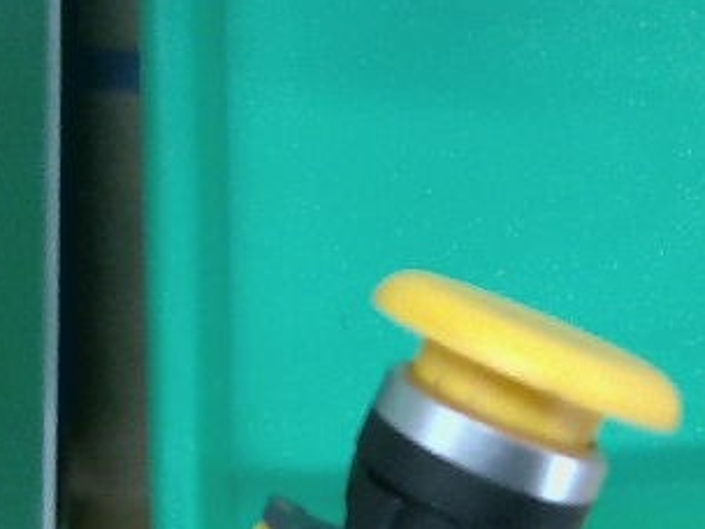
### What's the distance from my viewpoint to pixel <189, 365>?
234mm

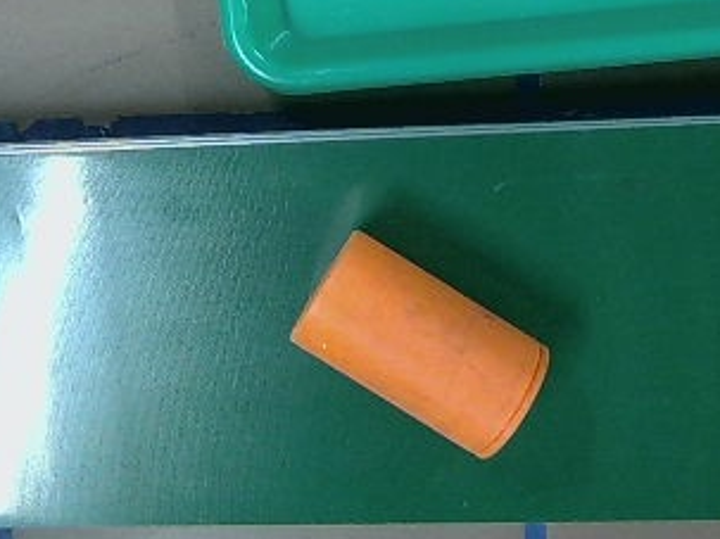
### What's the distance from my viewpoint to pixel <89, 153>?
402mm

